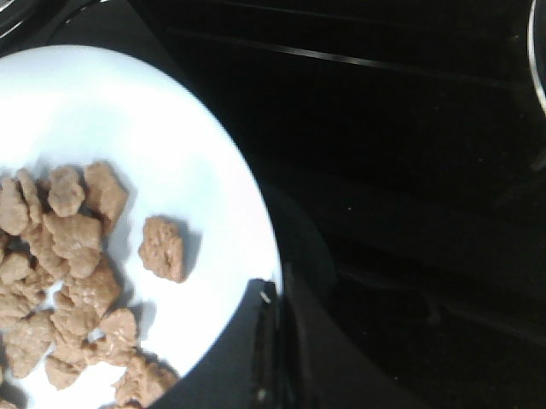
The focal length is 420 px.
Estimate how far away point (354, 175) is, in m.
0.18
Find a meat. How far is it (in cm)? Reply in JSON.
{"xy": [159, 250], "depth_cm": 13.5}
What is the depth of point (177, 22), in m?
0.22
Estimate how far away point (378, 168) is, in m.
0.18
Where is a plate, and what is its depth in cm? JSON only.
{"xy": [80, 106], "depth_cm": 13.4}
